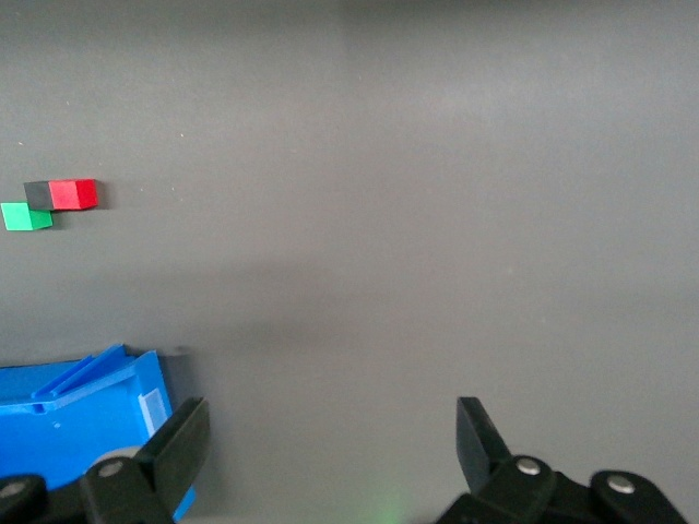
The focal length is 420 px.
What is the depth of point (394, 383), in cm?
61.1
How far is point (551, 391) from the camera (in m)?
0.600
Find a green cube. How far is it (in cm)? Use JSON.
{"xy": [20, 218], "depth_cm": 54.0}
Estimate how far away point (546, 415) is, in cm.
61.1
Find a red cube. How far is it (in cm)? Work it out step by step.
Position in the image: (76, 193)
Edges: (72, 179), (74, 208)
Span in pixels = √((74 − 72)² + (208 − 179)²) = 29 px
True span ≈ 3.7 cm
Distance from the camera = focal length × true span ÷ span in pixels = 420 × 3.7 ÷ 29 = 53.6 cm
